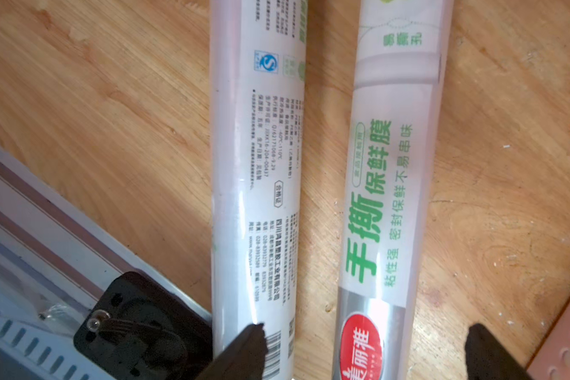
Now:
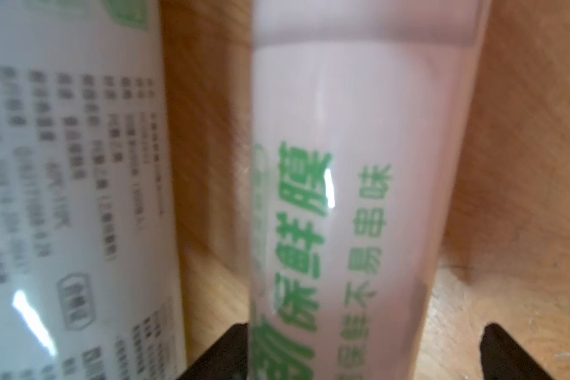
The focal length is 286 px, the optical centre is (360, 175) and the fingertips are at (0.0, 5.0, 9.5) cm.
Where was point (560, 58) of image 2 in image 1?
[486, 87]
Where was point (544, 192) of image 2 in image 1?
[488, 156]
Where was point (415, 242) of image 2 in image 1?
[421, 156]
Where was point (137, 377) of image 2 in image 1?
[289, 243]
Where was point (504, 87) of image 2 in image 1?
[461, 102]
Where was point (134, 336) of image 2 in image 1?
[290, 220]
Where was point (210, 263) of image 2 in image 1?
[308, 203]
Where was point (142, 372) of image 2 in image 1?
[291, 241]
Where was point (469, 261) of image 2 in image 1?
[451, 197]
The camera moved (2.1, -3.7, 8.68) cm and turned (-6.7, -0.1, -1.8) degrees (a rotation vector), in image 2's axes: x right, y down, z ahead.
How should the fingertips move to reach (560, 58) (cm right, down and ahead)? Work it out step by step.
In image 1: (486, 87)
Lens distortion: small
Without the rotation = (486, 87) rotated by (6.7, 0.1, 1.8) degrees = (495, 53)
Shift in x = 495 - 560 = -65 px
Pixels from centre = 495 - 360 = 135 px
Depth = (focal length * move right - pixels from centre * move ahead) / shift = (286 * 2.1 - 135 * 8.68) / (-65) = (600.6 - 1171.8) / (-65) = -571.2 / (-65) = 8.8 cm
Right of the camera ~ 6.1 cm
Down from the camera ~ -3.4 cm
From the fingertips = (right, down, depth) - fingertips = (6.1, -3.4, 8.8) - (0.0, 5.0, 9.5) = (6.1, -8.4, -0.7) cm
Between the fingers? no
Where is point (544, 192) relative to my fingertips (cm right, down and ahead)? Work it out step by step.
In image 1: (488, 156)
Lens distortion: small
Without the rotation = (488, 156) rotated by (6.7, 0.1, 1.8) degrees = (491, 126)
Shift in y = 126 - 192 = -66 px
Pixels from centre = 126 - 175 = -49 px
Depth = (focal length * move down - pixels from centre * move ahead) / shift = (286 * (-3.7) - (-49) * 8.68) / (-66) = (-1058.2 - (-425.32)) / (-66) = -632.88 / (-66) = 9.6 cm
Right of the camera = (x - centre x) * depth / focal length = (544 - 360) * 9.6 / 286 = 6.2 cm
Down from the camera = (y - centre y) * depth / focal length = (192 - 175) * 9.6 / 286 = 0.6 cm
From the fingertips = (right, down, depth) - fingertips = (6.2, 0.6, 9.6) - (0.0, 5.0, 9.5) = (6.2, -4.4, 0.1) cm
Between the fingers? no
